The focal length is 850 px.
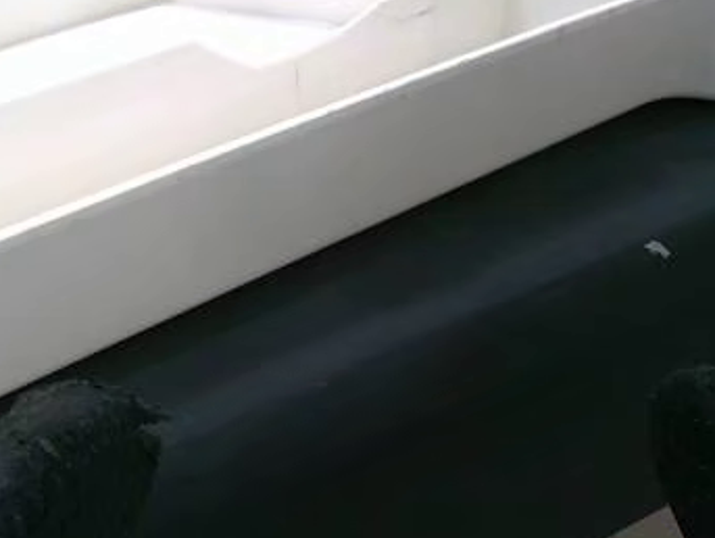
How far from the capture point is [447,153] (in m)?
0.210

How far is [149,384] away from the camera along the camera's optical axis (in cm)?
17.6

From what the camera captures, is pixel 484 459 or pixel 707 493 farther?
pixel 484 459

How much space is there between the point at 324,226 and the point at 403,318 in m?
0.029

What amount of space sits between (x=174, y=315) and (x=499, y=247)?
7.9 centimetres

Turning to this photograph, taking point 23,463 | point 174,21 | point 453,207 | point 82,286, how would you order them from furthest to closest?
point 174,21, point 453,207, point 82,286, point 23,463

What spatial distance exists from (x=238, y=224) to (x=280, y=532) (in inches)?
2.70

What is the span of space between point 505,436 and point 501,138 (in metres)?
0.074

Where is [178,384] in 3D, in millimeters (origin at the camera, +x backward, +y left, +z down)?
(-176, 38, 24)

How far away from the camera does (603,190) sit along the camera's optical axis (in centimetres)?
21.9

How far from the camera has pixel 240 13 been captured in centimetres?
28.1

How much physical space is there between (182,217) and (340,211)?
41 millimetres

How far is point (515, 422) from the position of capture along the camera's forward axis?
0.653 feet

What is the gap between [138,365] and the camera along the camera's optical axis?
18.0cm

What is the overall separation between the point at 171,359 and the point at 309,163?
52mm

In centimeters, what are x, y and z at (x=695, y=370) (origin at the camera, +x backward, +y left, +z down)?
(-9.6, -3.8, 1.1)

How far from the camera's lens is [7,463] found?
0.229 ft

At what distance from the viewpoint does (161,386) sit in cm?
17.6

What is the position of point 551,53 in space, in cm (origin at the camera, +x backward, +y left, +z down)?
(-20.8, -4.6, -5.1)

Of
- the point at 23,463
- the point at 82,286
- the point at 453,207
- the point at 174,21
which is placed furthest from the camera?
the point at 174,21

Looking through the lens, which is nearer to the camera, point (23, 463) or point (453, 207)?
point (23, 463)

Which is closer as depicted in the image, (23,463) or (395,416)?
(23,463)

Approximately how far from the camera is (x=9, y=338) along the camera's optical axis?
0.164 m
